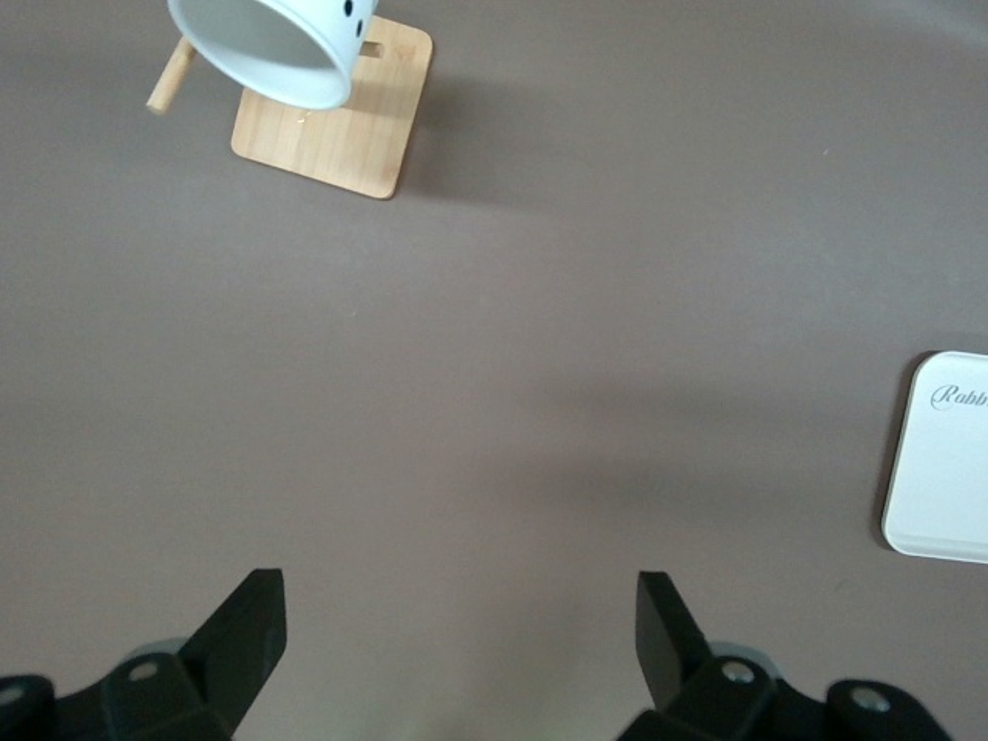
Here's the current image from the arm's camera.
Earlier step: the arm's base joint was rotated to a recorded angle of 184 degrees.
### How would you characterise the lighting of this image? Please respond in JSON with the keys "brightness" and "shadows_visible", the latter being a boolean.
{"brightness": "moderate", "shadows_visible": true}

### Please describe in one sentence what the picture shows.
The picture shows a plain grey-brown surface with a white spotted cup above a small wooden board at the upper left, a white rounded rectangular object at the right edge, and two black gripper fingers at the bottom.

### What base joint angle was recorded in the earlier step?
184 degrees

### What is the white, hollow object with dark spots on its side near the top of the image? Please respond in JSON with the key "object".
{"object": "cup"}

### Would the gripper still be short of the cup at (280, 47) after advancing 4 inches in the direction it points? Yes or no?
Yes

